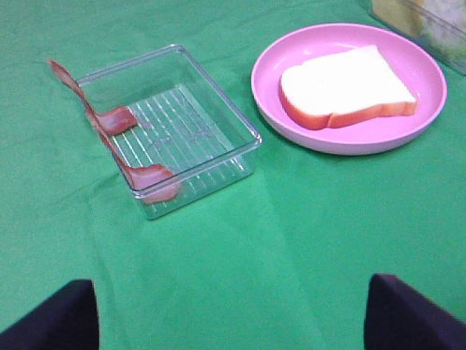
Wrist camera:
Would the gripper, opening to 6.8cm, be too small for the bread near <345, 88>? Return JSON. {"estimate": true}
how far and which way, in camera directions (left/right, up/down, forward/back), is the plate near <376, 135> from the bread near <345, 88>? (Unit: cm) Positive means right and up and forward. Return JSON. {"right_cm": 2.8, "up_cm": -5.4, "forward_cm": -1.8}
